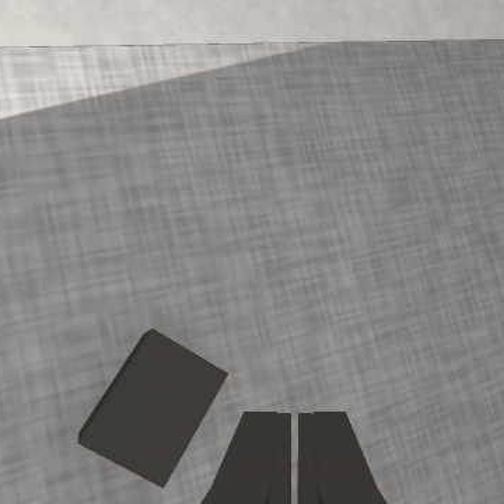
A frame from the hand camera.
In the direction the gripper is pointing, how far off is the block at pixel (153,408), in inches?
7.2 inches ahead.

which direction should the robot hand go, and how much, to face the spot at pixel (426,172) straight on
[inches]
Roughly 4.5 inches to the right and 1.8 inches up.

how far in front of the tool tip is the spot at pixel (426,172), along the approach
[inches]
14.8 inches ahead.

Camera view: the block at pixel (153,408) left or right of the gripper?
Should be left.

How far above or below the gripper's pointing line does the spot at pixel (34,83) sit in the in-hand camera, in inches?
Should be 4.1 inches up.

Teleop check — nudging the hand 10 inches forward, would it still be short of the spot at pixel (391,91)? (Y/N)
Y

